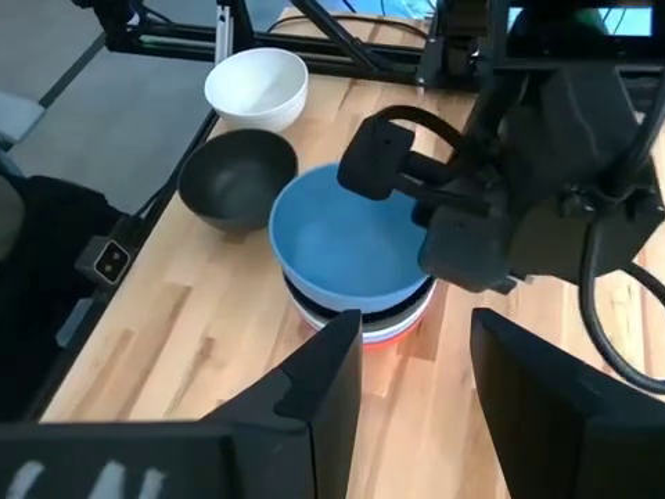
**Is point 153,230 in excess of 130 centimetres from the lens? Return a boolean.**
False

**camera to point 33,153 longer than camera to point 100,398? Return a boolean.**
True

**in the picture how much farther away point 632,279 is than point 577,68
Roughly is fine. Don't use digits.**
Thirty-three centimetres

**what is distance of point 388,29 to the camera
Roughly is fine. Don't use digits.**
Eighty-three centimetres

